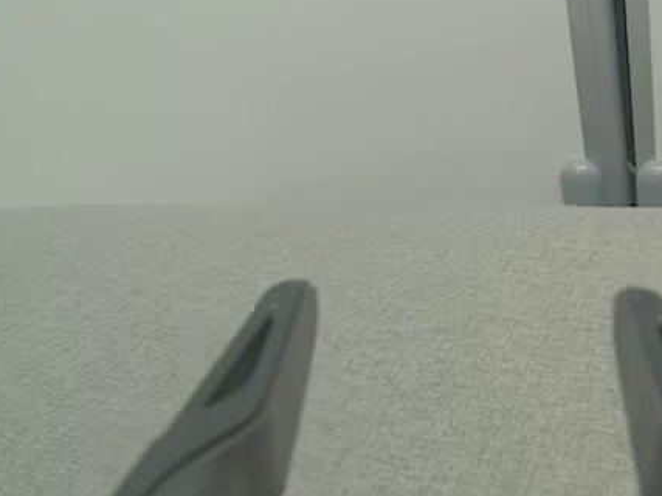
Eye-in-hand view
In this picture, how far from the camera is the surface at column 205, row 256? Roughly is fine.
43cm.
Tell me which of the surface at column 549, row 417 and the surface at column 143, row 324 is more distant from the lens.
The surface at column 143, row 324.
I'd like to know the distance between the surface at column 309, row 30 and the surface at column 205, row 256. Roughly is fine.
38cm.
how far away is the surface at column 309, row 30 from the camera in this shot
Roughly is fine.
75cm.
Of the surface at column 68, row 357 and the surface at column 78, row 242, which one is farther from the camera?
The surface at column 78, row 242.
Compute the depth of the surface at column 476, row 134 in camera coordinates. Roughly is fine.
71cm.
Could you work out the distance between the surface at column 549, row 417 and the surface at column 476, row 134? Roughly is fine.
50cm.
